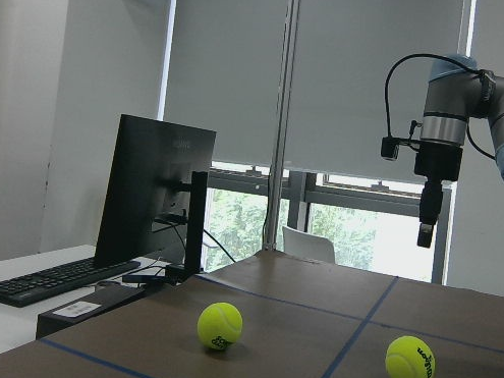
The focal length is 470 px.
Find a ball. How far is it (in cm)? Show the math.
Pixel: (408, 356)
Opposite edges: (385, 362), (435, 362)
Apparent size = 435 - 385 = 50 px
True size ≈ 6.9 cm
Distance = focal length · true size / apparent size = 470 · 6.9 / 50 = 64.9 cm
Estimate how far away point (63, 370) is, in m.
0.608
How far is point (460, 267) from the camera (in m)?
2.303
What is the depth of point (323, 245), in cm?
211.5
